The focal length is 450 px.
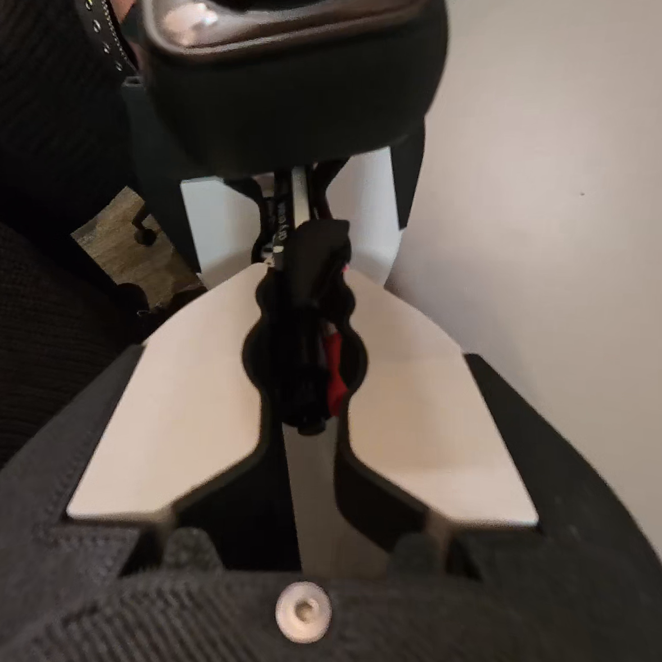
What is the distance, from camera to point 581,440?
170 millimetres

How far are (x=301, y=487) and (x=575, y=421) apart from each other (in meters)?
0.114

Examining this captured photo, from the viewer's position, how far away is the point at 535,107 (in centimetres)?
23.9

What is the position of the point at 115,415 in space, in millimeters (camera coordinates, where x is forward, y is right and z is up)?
(79, -38, -14)

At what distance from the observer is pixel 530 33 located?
0.864ft

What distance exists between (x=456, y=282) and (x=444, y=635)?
0.592ft

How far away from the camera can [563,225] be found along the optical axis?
20.6cm

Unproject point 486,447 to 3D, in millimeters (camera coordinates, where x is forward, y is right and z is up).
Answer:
(79, 26, -19)

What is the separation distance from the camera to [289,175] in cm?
17.4

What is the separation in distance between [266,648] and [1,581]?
35 millimetres

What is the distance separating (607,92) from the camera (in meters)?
0.224

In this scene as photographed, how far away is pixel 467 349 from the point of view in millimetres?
201

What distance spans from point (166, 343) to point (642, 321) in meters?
0.173

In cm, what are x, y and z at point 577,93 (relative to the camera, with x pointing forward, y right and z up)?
(23.1, 12.6, 12.3)

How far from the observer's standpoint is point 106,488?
6.7 cm

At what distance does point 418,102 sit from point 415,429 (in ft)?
0.175

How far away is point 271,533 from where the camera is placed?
20.8cm
